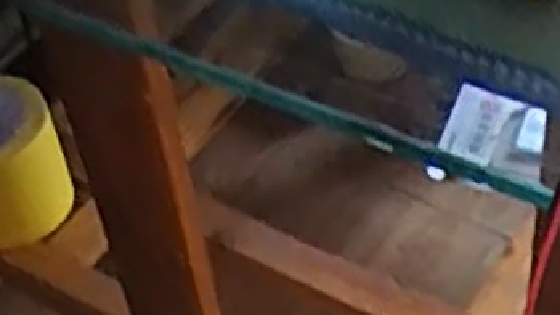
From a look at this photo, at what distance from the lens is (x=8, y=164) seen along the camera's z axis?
94.8 cm

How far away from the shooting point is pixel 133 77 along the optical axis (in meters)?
0.602

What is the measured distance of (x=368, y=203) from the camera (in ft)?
4.105

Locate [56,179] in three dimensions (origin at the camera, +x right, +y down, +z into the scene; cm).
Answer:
(-18.2, 1.8, 97.0)

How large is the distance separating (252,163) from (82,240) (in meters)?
0.334

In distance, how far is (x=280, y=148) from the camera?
1.305 metres

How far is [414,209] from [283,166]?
158 mm

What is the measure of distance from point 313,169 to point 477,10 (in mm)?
867

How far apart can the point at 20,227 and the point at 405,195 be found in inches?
16.94

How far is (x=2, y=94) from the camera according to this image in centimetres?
97.5

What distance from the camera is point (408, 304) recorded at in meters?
0.955

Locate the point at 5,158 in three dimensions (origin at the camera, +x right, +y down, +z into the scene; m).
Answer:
(-0.218, 0.001, 0.944)

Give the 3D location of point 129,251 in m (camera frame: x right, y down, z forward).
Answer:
(-0.109, 0.068, 0.858)

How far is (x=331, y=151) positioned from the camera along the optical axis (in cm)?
129.3

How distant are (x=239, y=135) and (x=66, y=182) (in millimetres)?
343

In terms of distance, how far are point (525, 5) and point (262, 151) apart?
900mm

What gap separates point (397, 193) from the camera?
1.253 metres

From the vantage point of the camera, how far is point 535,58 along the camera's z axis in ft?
1.347
